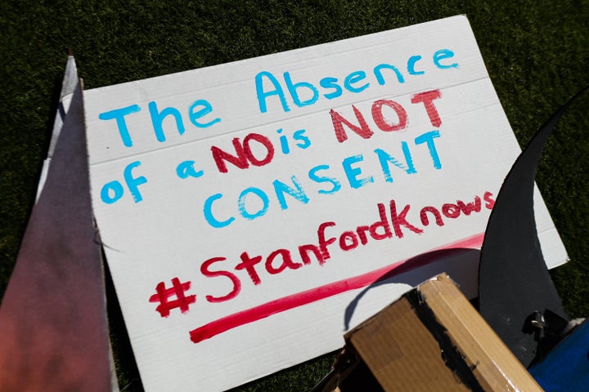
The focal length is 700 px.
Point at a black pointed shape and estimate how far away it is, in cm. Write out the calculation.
Position in the image: (518, 255)
Edges: (515, 355), (574, 95)
Apparent size = sqrt((574 - 515)^2 + (355 - 95)^2) = 267 px
True size ≈ 42.0 cm
Depth = focal length * true size / apparent size = 700 * 42.0 / 267 = 110.1 cm
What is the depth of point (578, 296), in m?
1.260
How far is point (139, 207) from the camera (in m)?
1.111
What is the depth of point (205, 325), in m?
1.092
